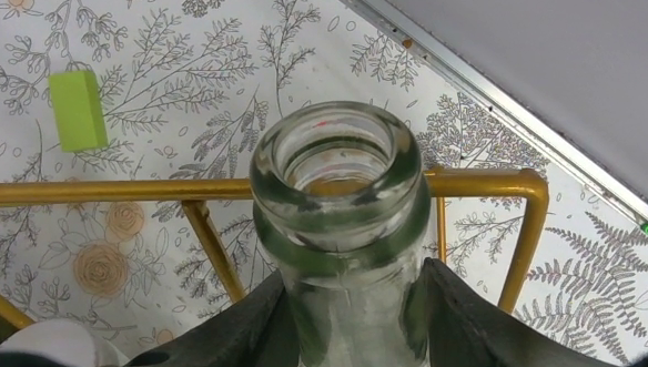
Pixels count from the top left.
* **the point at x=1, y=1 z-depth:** 347 mm
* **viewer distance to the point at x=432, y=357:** 131 mm
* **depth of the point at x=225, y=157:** 330 mm
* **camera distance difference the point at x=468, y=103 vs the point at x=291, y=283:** 198 mm
